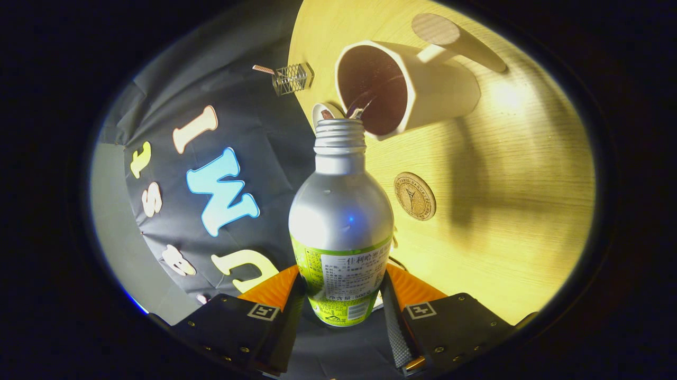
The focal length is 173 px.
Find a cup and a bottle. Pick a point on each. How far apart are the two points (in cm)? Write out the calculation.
Cup: at (407, 86), depth ≈ 7.0 cm
Bottle: at (340, 221), depth ≈ 7.9 cm
Gap across the image ≈ 8.8 cm
Depth gap = 7.9 - 7.0 = 0.9 cm
Total distance = √(gap across the image² + depth gap²) = √(8.8² + 0.9²) = 8.8 cm
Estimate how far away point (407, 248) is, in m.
0.393
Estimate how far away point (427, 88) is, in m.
0.071
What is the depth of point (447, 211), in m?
0.234
